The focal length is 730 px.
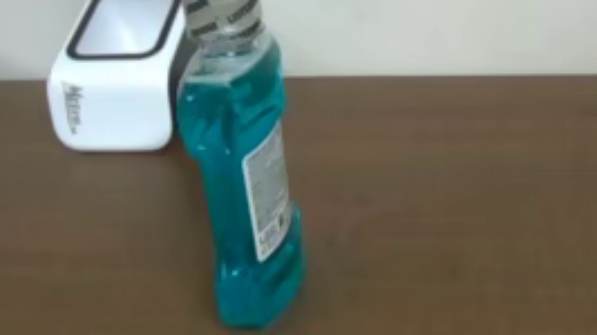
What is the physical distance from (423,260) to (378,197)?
2.83 inches

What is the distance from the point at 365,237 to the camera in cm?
42.4

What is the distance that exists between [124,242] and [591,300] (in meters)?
0.270

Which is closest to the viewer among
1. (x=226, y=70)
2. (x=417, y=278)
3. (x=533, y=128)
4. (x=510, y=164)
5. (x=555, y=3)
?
(x=226, y=70)

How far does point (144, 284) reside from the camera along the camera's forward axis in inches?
16.10

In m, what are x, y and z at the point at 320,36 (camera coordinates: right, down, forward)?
(0.021, -0.113, 0.631)

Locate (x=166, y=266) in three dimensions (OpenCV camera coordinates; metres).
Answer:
(-0.073, 0.056, 0.421)

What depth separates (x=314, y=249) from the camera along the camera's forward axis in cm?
41.9

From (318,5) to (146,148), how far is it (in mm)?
192

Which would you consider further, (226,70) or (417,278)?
(417,278)

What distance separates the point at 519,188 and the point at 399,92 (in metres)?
0.174

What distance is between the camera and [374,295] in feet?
1.234

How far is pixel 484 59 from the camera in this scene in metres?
0.611

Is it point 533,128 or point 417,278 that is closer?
point 417,278

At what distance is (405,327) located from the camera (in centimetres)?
35.3

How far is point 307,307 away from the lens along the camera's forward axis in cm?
37.6

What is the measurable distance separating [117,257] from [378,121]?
0.725ft

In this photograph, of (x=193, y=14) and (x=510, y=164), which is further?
(x=510, y=164)

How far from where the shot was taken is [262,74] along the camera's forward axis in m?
0.314

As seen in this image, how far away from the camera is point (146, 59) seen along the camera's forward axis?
53.1 cm

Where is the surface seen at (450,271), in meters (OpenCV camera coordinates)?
(0.083, 0.056, 0.387)

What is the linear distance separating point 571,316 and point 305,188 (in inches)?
7.76

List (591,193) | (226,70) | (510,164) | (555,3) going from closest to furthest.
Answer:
(226,70)
(591,193)
(510,164)
(555,3)
